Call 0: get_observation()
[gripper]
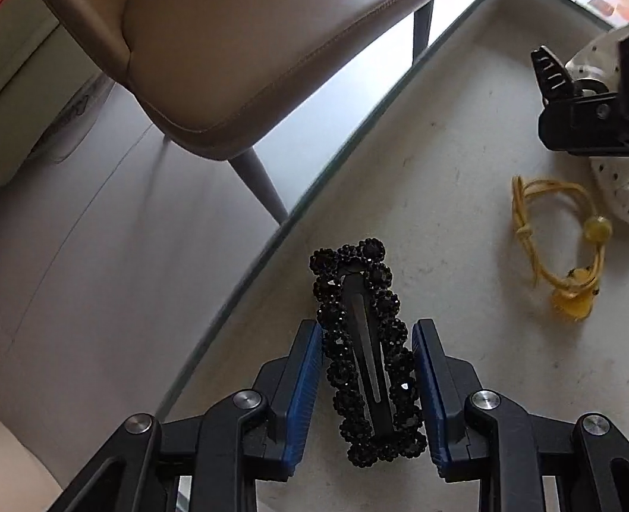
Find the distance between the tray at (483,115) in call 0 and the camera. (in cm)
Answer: About 15.1 cm.
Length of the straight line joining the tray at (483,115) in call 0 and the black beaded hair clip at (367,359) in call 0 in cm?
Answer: About 12.3 cm.
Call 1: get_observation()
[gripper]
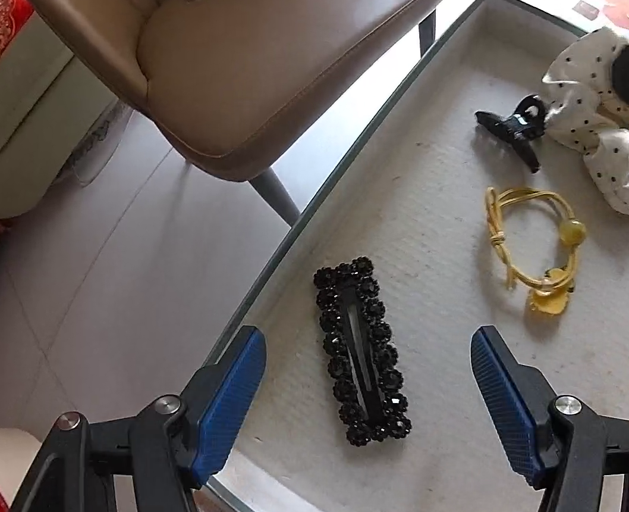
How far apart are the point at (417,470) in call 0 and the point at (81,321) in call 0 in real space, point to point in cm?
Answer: About 94.9 cm.
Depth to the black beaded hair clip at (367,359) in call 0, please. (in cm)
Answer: About 12.1 cm.
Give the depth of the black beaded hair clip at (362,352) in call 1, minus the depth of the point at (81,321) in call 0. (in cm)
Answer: -65.7 cm.
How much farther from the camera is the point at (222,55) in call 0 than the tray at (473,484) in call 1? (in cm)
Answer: 21.8 cm.
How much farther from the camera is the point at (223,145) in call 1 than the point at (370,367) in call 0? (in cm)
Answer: 25.0 cm.
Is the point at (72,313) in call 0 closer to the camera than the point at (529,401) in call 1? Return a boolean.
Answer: False
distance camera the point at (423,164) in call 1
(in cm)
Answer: About 17.3 cm.
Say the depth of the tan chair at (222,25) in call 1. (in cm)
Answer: About 42.6 cm.
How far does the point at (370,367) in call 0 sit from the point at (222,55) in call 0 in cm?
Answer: About 36.1 cm.
